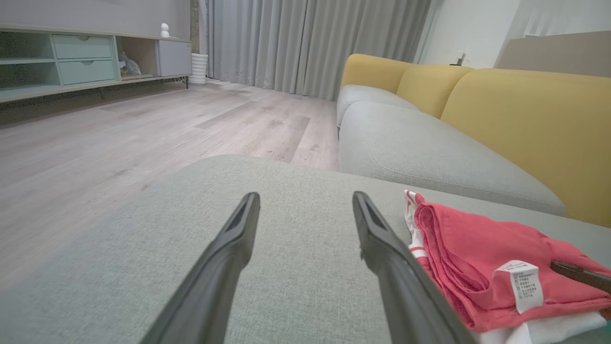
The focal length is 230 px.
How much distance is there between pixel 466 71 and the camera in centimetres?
140.3

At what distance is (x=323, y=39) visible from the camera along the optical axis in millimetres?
3197

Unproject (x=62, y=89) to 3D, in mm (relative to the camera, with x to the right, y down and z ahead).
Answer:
(-1449, -552, 1315)

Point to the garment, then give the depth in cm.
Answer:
(478, 248), 21.5 cm

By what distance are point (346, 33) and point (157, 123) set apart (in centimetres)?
277.5

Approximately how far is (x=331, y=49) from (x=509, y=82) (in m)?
2.73

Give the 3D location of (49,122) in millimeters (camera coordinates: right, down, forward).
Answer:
(-1491, -351, 1286)

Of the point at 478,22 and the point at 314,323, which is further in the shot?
the point at 478,22

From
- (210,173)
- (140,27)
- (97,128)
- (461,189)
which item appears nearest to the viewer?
(210,173)

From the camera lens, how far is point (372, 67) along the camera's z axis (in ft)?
8.28

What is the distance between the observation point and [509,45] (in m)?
1.41

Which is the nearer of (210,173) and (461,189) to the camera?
(210,173)

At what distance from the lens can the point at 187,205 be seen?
0.28 meters

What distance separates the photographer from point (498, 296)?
18.0 centimetres

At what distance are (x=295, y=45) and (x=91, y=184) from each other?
3.16 meters

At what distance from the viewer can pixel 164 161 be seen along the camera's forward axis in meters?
1.10

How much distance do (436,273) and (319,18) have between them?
3.68 metres

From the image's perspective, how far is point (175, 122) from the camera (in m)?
1.59
